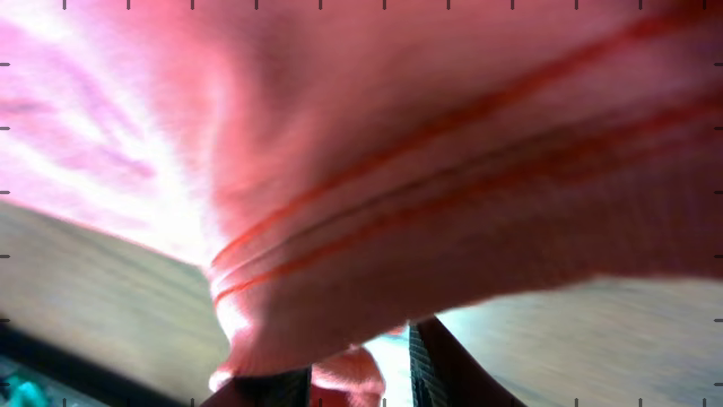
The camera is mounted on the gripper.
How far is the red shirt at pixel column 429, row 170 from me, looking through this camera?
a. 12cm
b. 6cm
a.
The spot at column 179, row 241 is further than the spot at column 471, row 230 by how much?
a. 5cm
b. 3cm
a.
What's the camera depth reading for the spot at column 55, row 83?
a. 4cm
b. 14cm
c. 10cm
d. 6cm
b.
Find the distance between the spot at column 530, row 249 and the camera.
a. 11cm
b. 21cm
a.
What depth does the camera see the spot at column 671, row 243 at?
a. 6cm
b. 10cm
b.
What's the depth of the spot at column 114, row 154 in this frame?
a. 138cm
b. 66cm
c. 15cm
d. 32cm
c.
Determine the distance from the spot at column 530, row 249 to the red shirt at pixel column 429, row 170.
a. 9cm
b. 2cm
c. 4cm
c.
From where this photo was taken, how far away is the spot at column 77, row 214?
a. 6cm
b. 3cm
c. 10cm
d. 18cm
d.
